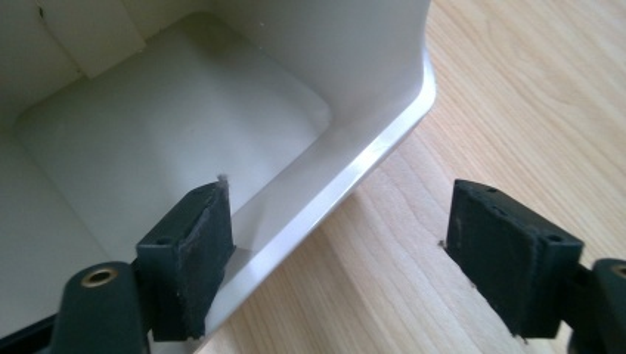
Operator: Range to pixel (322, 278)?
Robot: 15.3 centimeters
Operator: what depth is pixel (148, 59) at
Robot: 19.0 centimeters
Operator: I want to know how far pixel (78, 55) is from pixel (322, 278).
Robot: 17.5 centimeters
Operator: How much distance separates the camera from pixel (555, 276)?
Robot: 6.6 centimeters
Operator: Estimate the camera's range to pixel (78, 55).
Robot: 17.2 centimeters
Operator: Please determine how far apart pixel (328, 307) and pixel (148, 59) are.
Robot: 17.3 centimeters
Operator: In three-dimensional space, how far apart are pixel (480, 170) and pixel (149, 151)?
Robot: 18.0 centimeters
